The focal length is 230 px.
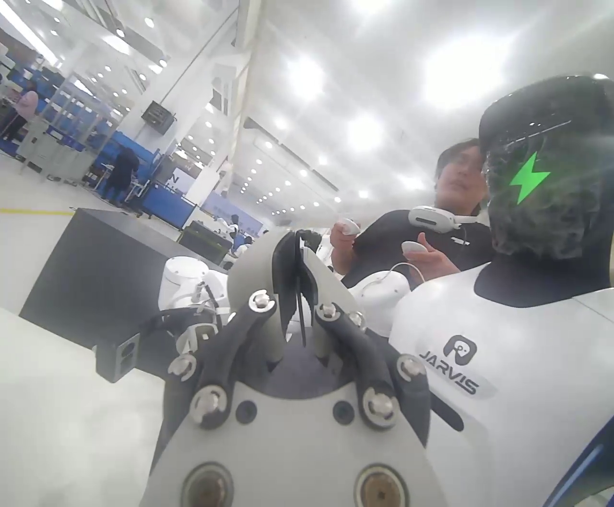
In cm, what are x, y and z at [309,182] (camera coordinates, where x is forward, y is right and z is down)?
(791.6, 39.9, -244.7)

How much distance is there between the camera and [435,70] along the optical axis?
13.060 ft

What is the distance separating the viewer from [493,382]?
0.217 meters

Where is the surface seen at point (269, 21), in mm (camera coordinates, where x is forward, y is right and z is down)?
(4882, -647, -5258)

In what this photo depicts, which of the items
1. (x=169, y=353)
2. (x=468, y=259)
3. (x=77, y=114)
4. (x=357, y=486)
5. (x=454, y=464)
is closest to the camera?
(x=357, y=486)

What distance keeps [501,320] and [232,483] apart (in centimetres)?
32.2

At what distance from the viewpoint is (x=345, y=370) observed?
0.259 ft

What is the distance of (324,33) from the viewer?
4.512 m

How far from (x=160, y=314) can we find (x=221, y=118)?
27.052 ft

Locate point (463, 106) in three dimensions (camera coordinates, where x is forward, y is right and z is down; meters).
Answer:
(4.184, 3.183, -2.835)

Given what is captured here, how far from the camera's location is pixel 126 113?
5.538m

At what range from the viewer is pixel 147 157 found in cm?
525.3

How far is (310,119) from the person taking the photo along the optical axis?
6.327m

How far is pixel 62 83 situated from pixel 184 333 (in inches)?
251.10

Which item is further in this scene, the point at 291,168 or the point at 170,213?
the point at 291,168

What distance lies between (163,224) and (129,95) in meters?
3.427

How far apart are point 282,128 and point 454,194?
7.220 metres

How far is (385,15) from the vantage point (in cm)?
369.8

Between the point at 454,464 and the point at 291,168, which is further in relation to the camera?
the point at 291,168

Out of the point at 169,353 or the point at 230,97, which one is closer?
the point at 169,353

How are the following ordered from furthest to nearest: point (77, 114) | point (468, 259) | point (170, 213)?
point (170, 213)
point (77, 114)
point (468, 259)

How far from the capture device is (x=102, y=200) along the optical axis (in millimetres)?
4741

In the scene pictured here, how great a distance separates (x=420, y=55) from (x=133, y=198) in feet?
22.272
